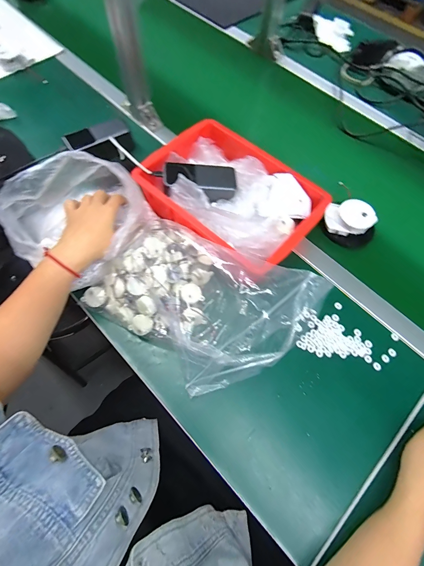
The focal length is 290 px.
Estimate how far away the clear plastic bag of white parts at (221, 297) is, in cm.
43.6
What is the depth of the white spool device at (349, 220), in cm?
55.3
